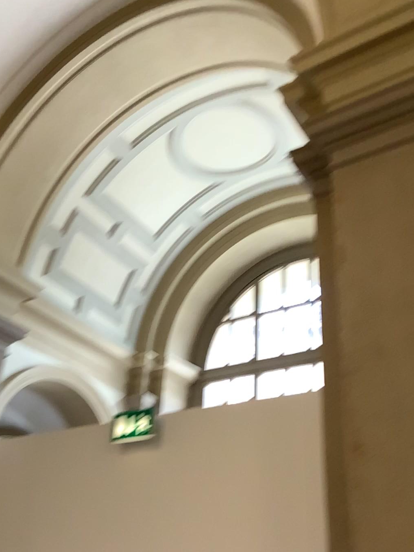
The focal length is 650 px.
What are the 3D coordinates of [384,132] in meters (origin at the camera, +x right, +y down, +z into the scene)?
(0.92, -0.74, 3.43)

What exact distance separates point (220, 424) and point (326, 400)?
1.35 m

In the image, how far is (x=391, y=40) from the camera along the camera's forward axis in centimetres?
372

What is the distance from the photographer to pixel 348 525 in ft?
8.98

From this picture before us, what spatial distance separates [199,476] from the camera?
424 centimetres

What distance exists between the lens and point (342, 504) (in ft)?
9.29

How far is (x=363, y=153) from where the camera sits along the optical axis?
136 inches

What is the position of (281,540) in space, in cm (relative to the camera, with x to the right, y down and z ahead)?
(44, 156, 375)

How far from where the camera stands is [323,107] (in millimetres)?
3719

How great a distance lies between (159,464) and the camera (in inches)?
175

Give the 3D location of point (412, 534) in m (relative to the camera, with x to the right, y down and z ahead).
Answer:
(0.79, 1.00, 2.45)

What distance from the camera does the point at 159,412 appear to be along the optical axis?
4.68 meters

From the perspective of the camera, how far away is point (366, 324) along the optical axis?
3.01 metres
